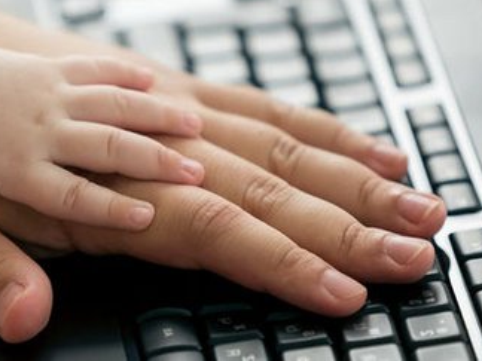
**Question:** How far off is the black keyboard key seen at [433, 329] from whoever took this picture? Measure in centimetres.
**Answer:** 59.4cm.

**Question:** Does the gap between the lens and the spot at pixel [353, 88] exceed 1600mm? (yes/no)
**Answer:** No.

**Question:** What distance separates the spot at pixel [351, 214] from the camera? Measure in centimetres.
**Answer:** 63.9cm.

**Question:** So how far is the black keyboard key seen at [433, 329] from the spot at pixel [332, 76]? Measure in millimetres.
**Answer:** 120mm.

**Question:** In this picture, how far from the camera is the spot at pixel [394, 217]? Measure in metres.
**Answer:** 0.626m.

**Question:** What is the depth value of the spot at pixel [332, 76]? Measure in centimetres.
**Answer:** 68.5cm.

